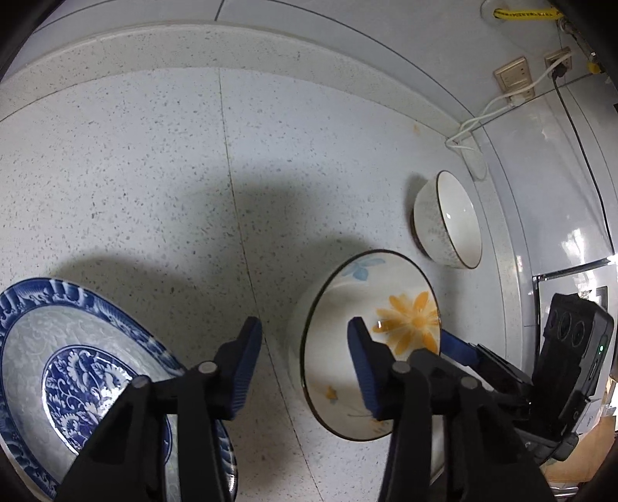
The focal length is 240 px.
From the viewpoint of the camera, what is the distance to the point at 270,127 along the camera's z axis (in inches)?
7.00

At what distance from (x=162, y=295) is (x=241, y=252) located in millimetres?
57

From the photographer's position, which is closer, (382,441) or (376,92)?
(382,441)

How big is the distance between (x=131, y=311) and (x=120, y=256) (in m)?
0.03

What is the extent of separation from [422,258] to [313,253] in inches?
5.60

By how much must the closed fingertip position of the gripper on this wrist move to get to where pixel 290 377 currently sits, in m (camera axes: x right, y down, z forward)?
(-0.010, 0.043, 0.013)

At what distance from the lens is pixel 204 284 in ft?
0.43

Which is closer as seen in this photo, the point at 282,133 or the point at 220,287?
the point at 220,287

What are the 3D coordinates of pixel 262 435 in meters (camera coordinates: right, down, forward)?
(-0.029, 0.117, 0.125)

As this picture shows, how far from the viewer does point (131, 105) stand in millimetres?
119

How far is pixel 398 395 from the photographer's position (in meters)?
0.07

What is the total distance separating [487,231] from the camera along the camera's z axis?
41.4 cm

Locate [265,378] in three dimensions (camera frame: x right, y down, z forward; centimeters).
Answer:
(-2.6, 7.5, 13.7)

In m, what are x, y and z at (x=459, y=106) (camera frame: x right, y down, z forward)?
(0.294, -0.295, 0.315)

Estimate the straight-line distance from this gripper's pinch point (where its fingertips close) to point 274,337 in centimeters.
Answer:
2.9

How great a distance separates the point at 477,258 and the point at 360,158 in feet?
0.58

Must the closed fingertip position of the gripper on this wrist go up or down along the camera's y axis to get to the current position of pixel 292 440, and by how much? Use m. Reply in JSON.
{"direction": "down", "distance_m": 0.094}

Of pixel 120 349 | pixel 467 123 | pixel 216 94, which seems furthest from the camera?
pixel 467 123

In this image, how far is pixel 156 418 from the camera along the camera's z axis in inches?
2.13

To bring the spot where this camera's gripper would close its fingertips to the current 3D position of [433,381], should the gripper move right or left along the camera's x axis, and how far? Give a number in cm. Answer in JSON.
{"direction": "right", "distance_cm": 4.6}

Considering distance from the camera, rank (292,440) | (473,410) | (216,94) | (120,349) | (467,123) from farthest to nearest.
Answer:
(467,123), (216,94), (292,440), (120,349), (473,410)

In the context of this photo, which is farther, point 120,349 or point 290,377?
point 290,377

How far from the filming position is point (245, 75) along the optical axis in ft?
0.58

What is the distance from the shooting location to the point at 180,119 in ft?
0.46

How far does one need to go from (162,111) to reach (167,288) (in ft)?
0.45

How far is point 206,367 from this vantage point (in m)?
0.07

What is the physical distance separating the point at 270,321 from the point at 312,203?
9.4 cm
